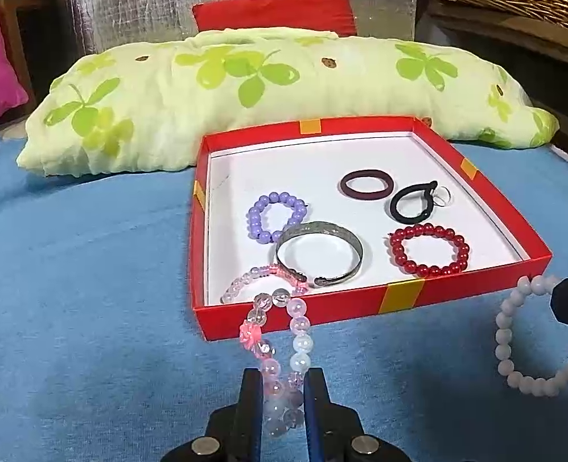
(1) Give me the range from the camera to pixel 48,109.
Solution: 37.6cm
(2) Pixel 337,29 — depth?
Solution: 81.5cm
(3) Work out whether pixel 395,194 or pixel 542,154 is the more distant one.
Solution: pixel 542,154
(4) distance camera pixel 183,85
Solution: 38.2cm
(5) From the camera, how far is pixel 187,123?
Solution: 38.1cm
